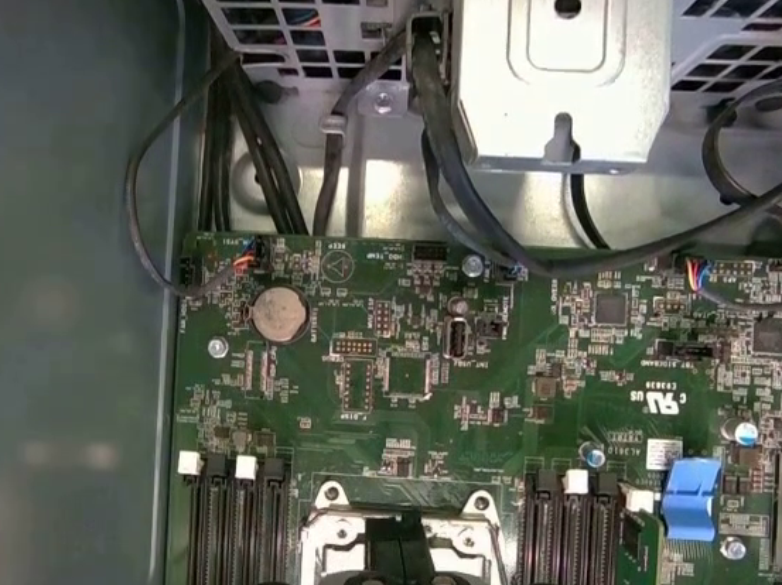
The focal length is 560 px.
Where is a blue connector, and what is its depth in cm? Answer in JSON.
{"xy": [692, 488], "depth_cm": 20.1}
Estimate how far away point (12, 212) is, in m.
0.125
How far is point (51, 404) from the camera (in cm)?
14.3
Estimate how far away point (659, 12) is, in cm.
12.7
